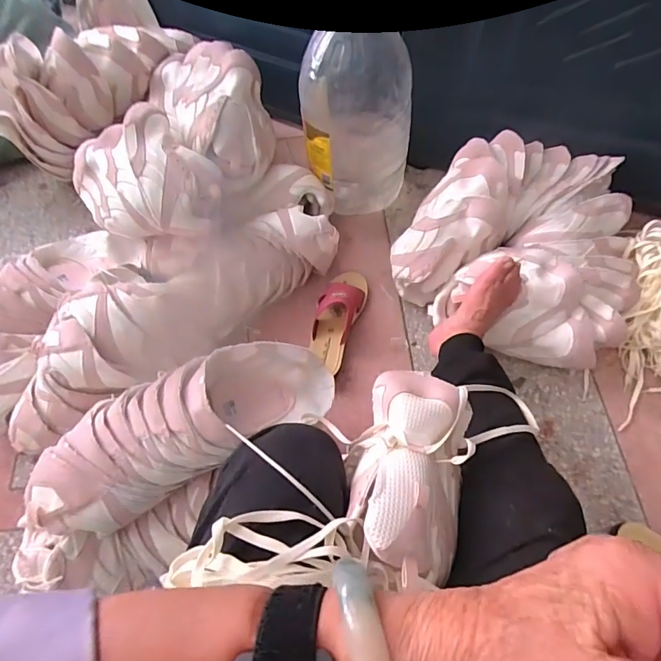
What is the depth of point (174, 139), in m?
0.728
